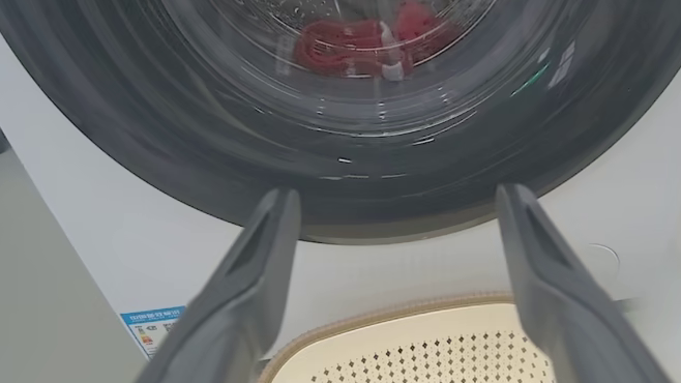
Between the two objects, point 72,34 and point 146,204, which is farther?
point 146,204

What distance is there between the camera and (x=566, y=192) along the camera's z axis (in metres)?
0.43

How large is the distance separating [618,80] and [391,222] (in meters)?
0.19

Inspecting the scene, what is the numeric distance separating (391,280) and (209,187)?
0.670 ft

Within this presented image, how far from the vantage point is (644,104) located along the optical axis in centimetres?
32.6

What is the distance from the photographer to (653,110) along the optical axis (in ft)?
1.26

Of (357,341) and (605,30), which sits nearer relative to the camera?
(605,30)

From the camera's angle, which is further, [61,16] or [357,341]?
[357,341]

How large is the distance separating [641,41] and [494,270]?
0.26 m

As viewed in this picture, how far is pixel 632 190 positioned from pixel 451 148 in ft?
0.64

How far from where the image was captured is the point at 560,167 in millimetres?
359

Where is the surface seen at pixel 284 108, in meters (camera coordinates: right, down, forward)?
(-0.042, -0.062, 0.382)

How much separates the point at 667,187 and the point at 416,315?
253mm

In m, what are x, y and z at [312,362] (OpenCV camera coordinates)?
(-0.022, 0.141, 0.453)

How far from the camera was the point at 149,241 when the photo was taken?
0.45 metres

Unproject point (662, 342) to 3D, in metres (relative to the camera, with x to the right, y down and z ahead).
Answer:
(0.338, 0.160, 0.530)

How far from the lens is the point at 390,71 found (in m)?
0.42

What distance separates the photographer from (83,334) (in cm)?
65.4

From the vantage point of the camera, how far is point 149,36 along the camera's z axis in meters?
0.33

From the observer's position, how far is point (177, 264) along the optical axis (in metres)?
0.47

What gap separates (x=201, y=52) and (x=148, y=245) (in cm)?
18.3
